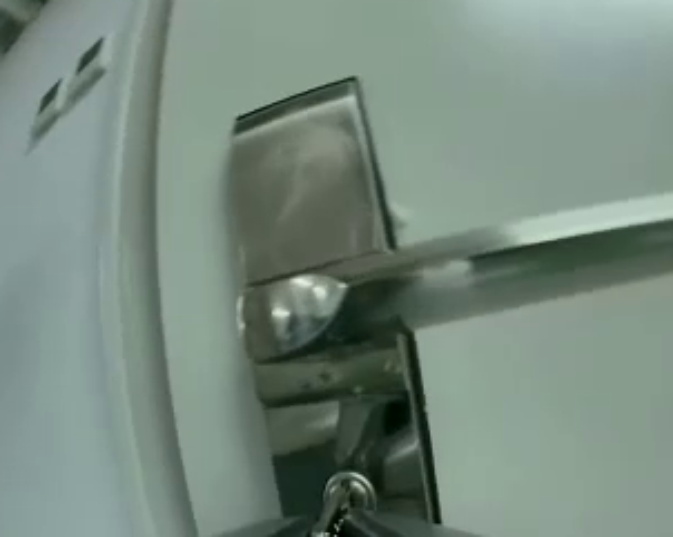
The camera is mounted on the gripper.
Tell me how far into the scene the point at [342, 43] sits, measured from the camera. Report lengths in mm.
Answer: 192 millimeters
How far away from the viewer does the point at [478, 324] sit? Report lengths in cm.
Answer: 13.9 centimeters
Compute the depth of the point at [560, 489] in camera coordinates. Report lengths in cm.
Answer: 11.0 centimeters
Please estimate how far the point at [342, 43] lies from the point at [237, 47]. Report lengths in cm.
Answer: 6.9 centimeters
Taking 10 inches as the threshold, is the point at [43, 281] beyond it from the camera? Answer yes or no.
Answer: yes
